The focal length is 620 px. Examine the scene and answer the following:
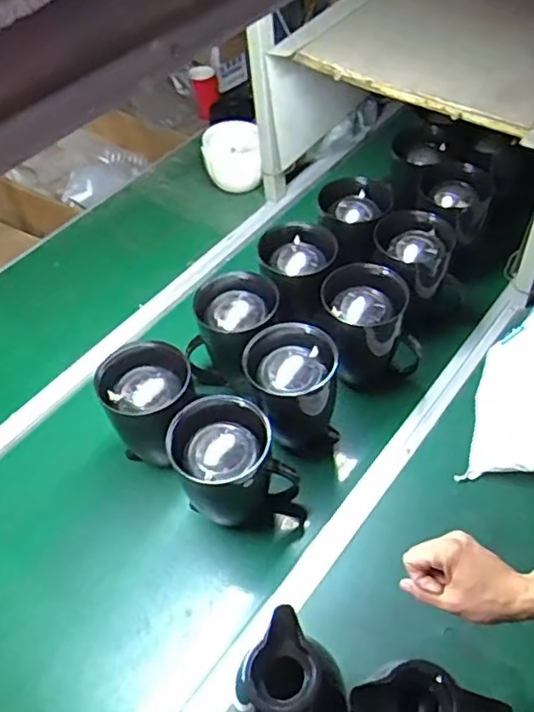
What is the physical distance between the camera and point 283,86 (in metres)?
1.239

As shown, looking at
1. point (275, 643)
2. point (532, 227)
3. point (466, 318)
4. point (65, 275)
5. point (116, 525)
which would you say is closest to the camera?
point (275, 643)

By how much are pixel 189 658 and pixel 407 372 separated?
549mm

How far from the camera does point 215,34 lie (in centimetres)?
33.7

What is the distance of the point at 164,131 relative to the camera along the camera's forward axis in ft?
6.317

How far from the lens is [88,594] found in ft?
2.862

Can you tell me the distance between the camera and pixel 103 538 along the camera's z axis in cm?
91.7

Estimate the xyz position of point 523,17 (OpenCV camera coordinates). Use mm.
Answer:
(510, -672, 1231)

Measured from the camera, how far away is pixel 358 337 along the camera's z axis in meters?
1.030

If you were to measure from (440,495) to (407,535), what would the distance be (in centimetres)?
8.6

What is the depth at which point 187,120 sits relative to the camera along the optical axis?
1915mm

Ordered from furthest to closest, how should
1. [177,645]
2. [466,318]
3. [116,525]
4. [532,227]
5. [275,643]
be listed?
[466,318] → [532,227] → [116,525] → [177,645] → [275,643]

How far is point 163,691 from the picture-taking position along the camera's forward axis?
2.483ft

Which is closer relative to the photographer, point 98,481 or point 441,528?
point 441,528

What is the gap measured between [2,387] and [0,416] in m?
0.057

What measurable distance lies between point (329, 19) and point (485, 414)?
2.617 feet

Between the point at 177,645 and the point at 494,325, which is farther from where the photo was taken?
the point at 494,325

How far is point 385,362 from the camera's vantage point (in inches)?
41.11

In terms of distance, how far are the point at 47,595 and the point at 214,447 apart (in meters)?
0.336

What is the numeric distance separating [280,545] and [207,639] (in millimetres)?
175

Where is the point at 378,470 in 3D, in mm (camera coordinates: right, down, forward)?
(174, 179, 945)

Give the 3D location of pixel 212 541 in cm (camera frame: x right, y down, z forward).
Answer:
(-7.8, 26.8, 88.0)

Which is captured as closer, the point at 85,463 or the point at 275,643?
the point at 275,643
